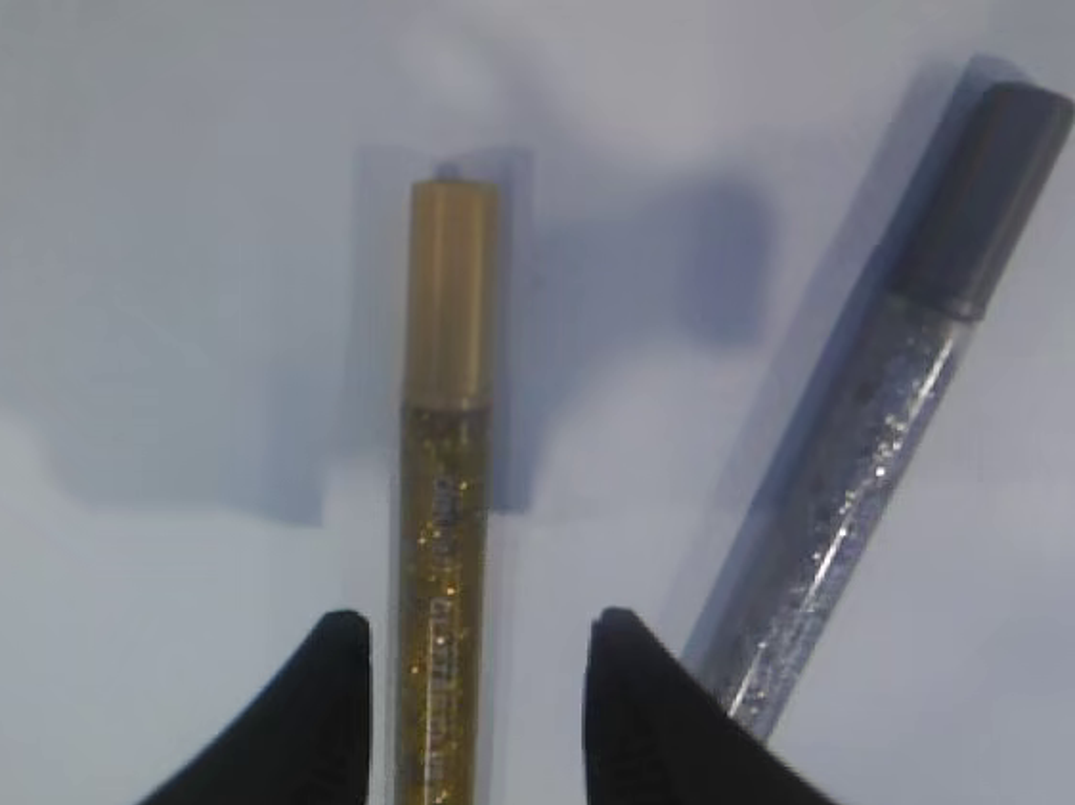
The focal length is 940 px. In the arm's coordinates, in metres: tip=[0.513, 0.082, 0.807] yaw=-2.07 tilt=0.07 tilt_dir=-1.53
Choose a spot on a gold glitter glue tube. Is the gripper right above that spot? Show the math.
Gold glitter glue tube: at (444, 576)
Going straight down, the gripper lands at: (469, 573)
Gap right in the image ≈ -0.004 m
Gap up in the image ≈ 0.000 m
Image right, in the arm's axes = (cos(yaw), sin(yaw)) = (cos(-2.07), sin(-2.07)) = (-0.479, -0.878)
Image up, in the arm's axes = (-sin(yaw), cos(yaw)) = (0.878, -0.479)
Move = gap right × image right + gap up × image up = -0.004 × (-0.479, -0.878) + 0.000 × (0.878, -0.479) = (0.002, 0.004) m
Target = tip + move = (0.513, 0.082) + (0.002, 0.004) = (0.515, 0.086) m
Length of the move = √(0.002² + 0.004²) = 0.004 m
Lined up (within 0.02 m)? 0.004 < 0.02, so yes
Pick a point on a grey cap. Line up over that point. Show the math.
Grey cap: at (984, 201)
Going straight down, the gripper lands at: (469, 573)
Gap right in the image ≈ 0.074 m
Gap up in the image ≈ 0.056 m
Image right, in the arm's axes = (cos(yaw), sin(yaw)) = (cos(-2.07), sin(-2.07)) = (-0.479, -0.878)
Image up, in the arm's axes = (-sin(yaw), cos(yaw)) = (0.878, -0.479)
Move = gap right × image right + gap up × image up = 0.074 × (-0.479, -0.878) + 0.056 × (0.878, -0.479) = (0.014, -0.092) m
Target = tip + move = (0.513, 0.082) + (0.014, -0.092) = (0.527, -0.010) m
Length of the move = √(0.014² + (-0.092)²) = 0.093 m
Lined up before the move (within 0.02 m)? 0.093 ≥ 0.02, so no
